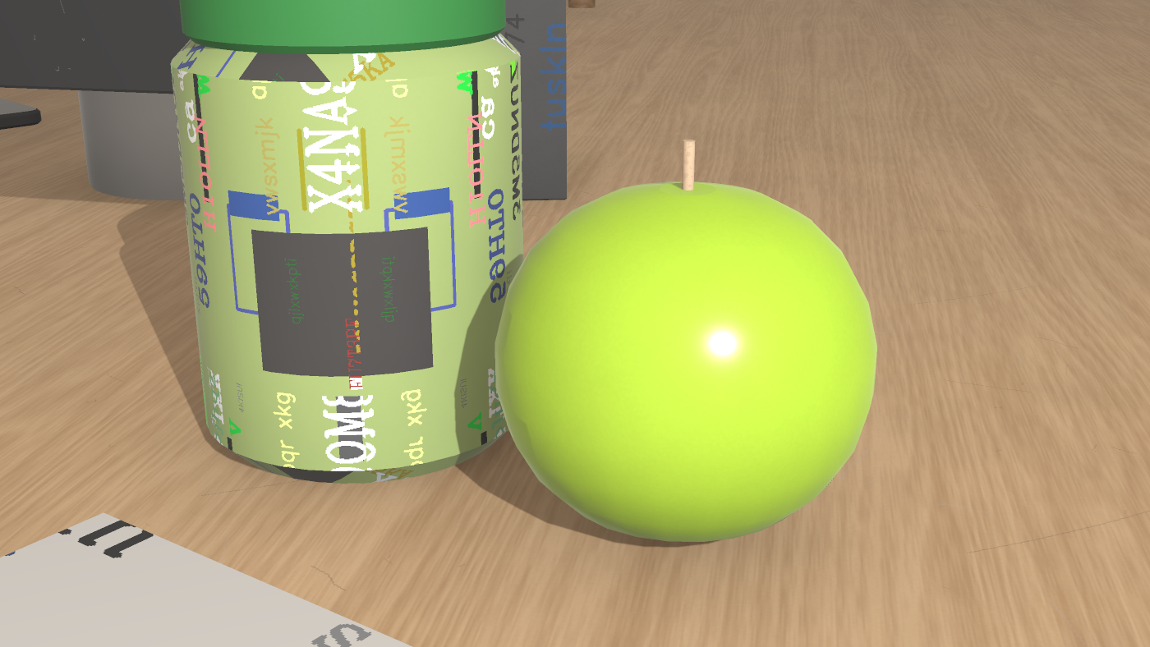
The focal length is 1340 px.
Is the distance from the camera to the spot at pixel (11, 57) greater than the distance to the spot at pixel (637, 189)?
Yep.
Determine whether the jar located at (350, 227) is positioned farther from the camera than the spot at pixel (112, 528).
Yep.
depth from camera for the spot at pixel (170, 98)
Tell me briefly.
576 millimeters from the camera.
